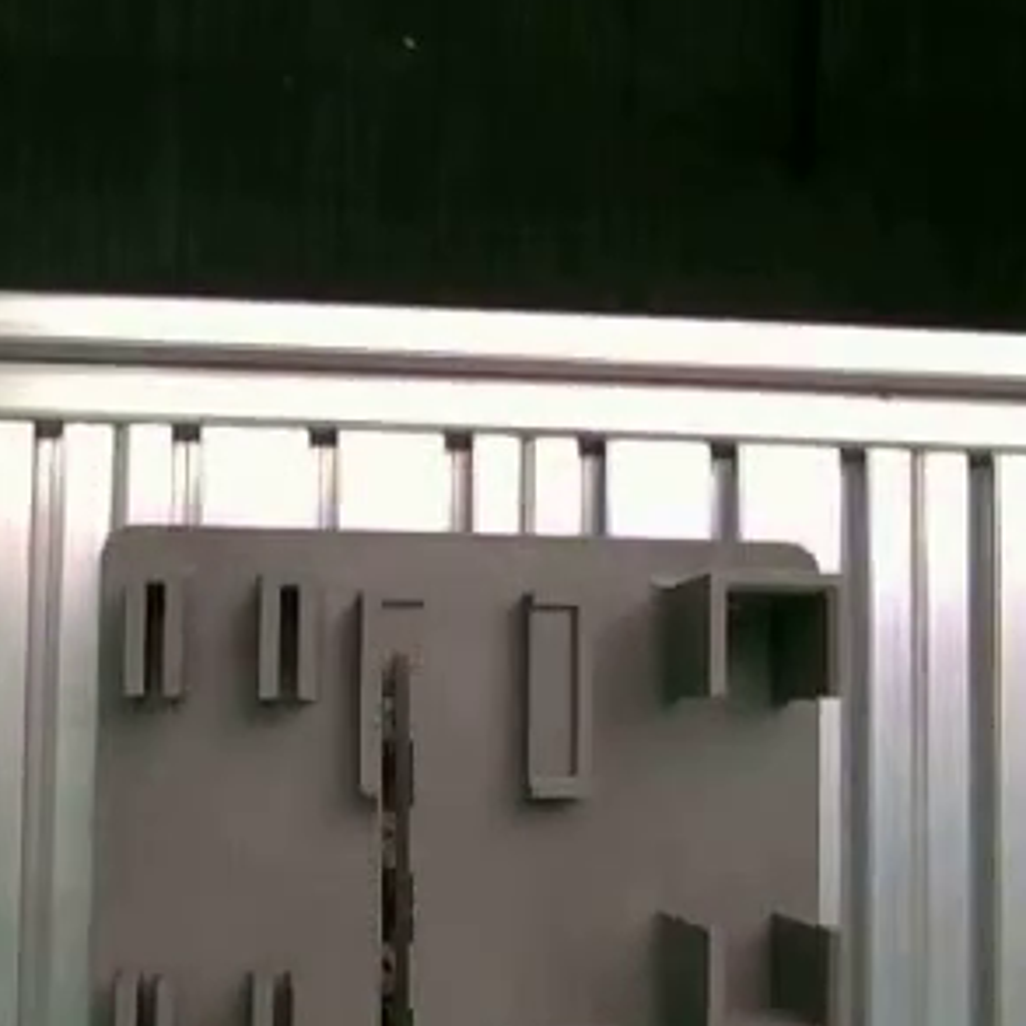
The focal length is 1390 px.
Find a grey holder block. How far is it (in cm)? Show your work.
Location: (751, 996)
Edges: (663, 985), (842, 985)
Size in pixels = 842 − 663 = 179 px
Real size ≈ 4.6 cm
Depth = focal length × real size / size in pixels = 1390 × 4.6 / 179 = 35.7 cm
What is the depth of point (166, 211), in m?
1.214
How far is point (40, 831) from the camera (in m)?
0.391
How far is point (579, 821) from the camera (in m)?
0.394
